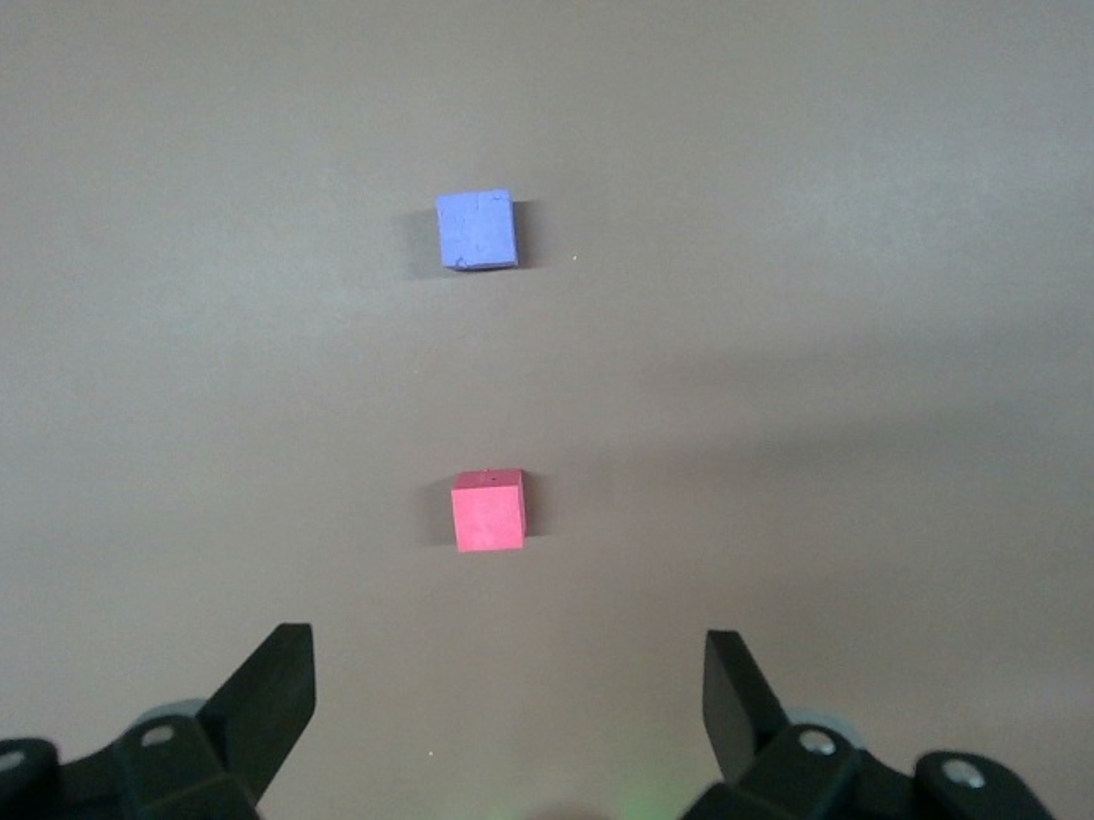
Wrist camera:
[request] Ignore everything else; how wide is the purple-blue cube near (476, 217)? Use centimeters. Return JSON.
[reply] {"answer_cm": 6.2}
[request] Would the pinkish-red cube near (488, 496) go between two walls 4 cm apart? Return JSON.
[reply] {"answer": false}
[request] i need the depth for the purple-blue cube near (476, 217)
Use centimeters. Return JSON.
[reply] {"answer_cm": 55.0}
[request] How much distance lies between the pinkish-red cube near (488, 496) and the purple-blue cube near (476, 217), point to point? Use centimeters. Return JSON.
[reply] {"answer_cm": 23.9}
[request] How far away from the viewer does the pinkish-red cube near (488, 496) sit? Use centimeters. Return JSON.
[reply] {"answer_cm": 58.8}
